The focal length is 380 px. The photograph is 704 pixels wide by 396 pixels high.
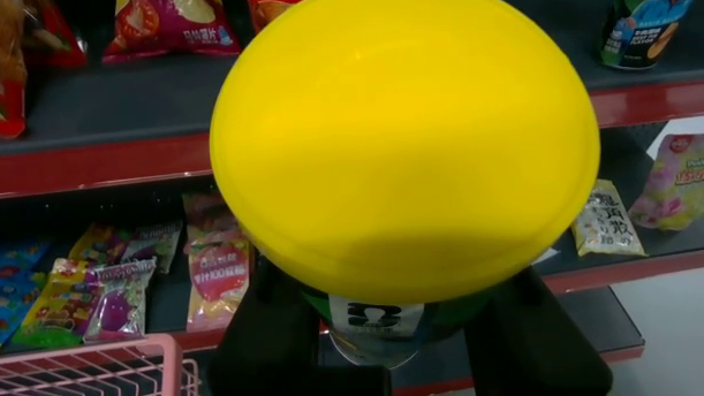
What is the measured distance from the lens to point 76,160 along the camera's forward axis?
14.07 inches

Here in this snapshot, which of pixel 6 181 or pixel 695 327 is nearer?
pixel 6 181

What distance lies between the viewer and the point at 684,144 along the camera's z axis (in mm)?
676

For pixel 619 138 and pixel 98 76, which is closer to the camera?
pixel 98 76

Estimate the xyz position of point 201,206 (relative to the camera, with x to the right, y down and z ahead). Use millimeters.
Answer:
(-322, 19, 802)

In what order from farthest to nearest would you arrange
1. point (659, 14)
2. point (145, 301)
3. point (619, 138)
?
1. point (619, 138)
2. point (145, 301)
3. point (659, 14)

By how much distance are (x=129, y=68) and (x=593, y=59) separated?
54.4cm

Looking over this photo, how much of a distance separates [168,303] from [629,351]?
1.202 meters

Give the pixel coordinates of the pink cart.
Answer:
(93, 360)

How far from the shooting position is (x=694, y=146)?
676 millimetres

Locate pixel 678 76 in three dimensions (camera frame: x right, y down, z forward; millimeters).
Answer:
(341, -127, 387)

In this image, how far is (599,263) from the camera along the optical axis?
71.2 centimetres

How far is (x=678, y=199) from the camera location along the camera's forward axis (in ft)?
2.363

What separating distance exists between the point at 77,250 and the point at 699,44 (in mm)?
1049

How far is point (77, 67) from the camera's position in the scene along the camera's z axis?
46.8cm

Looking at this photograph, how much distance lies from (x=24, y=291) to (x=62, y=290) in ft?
0.282

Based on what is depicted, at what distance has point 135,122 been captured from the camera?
0.368 meters

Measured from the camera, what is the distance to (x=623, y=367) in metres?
1.087
